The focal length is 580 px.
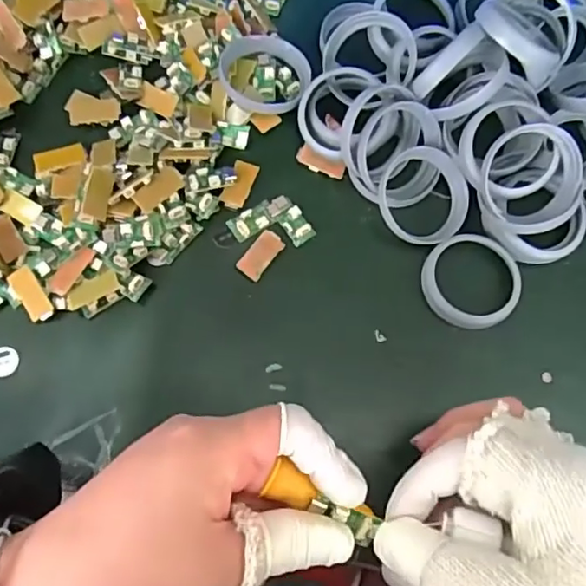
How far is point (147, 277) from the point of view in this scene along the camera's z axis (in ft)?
1.13

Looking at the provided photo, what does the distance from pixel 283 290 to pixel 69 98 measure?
0.20 m

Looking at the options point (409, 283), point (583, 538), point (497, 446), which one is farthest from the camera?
point (409, 283)

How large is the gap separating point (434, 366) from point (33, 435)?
0.23 m

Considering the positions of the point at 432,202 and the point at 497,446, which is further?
the point at 432,202

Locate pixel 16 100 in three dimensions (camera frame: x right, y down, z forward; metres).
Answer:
(-0.184, -0.127, 0.386)

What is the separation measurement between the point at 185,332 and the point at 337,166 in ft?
0.47

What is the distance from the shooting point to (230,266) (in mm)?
351

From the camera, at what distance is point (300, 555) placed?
0.754 ft

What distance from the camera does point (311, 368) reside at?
1.118 feet

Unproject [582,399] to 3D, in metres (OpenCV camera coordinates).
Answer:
(0.170, 0.062, 0.342)

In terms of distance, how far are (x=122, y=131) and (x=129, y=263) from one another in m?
0.10

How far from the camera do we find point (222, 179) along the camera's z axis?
358mm

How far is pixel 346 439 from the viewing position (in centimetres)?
33.3

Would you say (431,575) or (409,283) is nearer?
(431,575)

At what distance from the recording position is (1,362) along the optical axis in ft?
1.09

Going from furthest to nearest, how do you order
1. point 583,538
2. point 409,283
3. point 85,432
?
point 409,283 > point 85,432 > point 583,538

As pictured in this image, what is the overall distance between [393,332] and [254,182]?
0.417 feet

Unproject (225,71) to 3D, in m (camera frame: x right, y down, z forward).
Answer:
(-0.044, -0.145, 0.381)

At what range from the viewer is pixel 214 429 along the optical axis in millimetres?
223

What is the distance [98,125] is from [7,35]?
0.09 metres

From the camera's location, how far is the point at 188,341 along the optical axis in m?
0.34

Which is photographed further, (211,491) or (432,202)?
(432,202)
